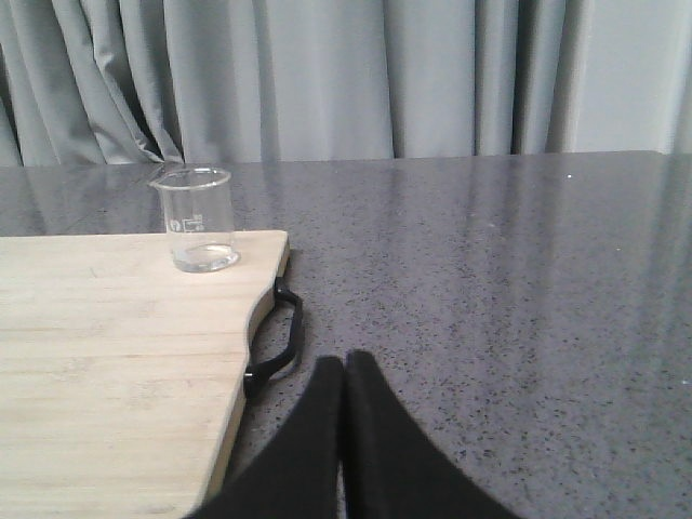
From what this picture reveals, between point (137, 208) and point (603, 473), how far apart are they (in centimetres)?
49.5

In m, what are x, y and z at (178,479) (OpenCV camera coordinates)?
(-0.061, 0.082, 0.190)

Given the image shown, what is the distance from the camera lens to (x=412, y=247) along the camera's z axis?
0.43 m

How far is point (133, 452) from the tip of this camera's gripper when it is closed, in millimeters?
129

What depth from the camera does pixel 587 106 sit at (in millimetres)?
707

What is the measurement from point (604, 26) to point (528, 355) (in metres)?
0.55

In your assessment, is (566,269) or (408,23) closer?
(566,269)

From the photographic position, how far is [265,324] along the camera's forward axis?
0.33 m

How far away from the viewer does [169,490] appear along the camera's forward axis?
0.19 m

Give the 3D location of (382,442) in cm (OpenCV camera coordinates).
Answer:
(0.5, 2.9, 7.8)

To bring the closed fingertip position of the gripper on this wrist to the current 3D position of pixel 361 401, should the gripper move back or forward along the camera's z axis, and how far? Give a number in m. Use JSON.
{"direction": "back", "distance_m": 0.026}

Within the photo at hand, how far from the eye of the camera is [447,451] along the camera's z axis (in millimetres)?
225

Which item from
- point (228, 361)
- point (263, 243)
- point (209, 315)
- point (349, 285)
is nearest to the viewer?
point (228, 361)

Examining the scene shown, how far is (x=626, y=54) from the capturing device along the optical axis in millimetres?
680

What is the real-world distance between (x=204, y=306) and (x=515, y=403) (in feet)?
0.58

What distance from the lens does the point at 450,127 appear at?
0.72 meters

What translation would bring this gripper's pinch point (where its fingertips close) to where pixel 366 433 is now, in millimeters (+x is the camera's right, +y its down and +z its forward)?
(2, -4, -36)

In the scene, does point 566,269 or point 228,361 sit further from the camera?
point 566,269

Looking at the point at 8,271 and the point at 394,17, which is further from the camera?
the point at 394,17

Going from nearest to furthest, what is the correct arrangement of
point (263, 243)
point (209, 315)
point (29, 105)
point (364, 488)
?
1. point (364, 488)
2. point (209, 315)
3. point (263, 243)
4. point (29, 105)

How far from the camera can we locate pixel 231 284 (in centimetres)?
33.7

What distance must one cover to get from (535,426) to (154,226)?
0.39 meters

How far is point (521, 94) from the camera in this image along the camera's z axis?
2.346ft

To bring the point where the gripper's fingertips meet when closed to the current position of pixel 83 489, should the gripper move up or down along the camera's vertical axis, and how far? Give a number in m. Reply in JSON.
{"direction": "down", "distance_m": 0.053}

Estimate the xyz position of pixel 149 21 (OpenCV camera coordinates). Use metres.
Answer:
(-0.251, -0.285, 0.670)

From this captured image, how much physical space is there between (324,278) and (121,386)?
6.72 inches

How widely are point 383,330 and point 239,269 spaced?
4.32 inches
